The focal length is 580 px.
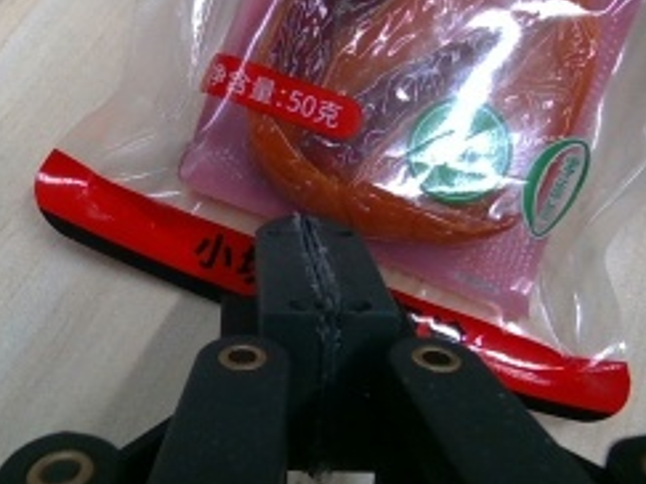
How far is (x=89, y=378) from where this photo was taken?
104mm

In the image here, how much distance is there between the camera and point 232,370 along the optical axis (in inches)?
2.62

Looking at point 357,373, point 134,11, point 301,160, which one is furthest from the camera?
point 134,11

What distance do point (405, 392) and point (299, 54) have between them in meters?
0.061

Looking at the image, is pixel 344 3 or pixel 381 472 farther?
pixel 344 3

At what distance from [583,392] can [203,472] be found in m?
0.074

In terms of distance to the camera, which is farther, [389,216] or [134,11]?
[134,11]

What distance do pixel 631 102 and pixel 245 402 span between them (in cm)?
11.6

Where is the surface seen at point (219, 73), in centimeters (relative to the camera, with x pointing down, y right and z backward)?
(-2.8, -1.8, -9.5)

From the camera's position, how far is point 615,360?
0.409ft

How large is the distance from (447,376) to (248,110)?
56mm

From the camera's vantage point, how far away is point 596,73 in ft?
0.344

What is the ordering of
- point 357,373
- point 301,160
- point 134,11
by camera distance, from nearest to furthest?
point 357,373 → point 301,160 → point 134,11

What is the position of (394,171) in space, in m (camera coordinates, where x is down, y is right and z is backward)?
(-0.012, 0.012, -0.103)

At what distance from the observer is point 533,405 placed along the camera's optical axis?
99 millimetres

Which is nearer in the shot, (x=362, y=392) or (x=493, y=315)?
(x=362, y=392)

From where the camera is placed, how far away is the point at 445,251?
9.4 cm

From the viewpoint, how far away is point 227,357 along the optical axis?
69 mm

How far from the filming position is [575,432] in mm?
106

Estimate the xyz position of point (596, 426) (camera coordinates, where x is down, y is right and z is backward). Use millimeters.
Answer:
(34, 49, -113)

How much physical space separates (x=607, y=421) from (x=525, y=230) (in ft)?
0.138

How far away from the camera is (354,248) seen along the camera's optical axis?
0.285ft

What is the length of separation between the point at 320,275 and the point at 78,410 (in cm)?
5.6
